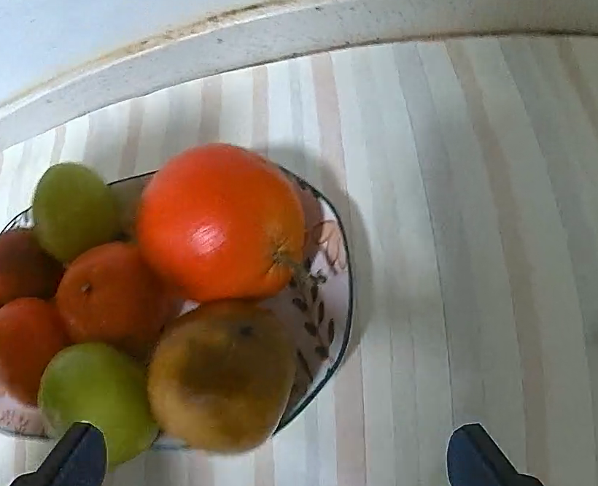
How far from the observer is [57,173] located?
0.225 m

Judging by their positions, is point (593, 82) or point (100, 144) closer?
point (593, 82)

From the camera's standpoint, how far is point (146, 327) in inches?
8.48

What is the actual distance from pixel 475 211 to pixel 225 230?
0.460 ft

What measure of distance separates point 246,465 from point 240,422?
0.251 feet

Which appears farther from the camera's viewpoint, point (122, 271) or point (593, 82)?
point (593, 82)

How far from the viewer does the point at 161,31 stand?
293mm

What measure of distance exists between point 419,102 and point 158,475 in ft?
0.901

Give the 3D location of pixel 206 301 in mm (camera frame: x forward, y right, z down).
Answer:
(190, -40, 25)

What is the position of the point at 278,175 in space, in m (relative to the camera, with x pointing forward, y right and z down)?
(0.196, -0.009, -0.030)

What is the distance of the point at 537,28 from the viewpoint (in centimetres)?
27.6

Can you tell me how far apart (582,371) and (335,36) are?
0.263m

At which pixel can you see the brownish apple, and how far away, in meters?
(222, 377), 0.155 meters

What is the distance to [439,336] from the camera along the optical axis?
0.217m

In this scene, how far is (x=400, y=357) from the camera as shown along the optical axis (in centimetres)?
21.8

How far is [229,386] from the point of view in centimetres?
15.4

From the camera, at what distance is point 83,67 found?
0.306 meters

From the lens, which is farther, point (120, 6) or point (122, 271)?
point (120, 6)
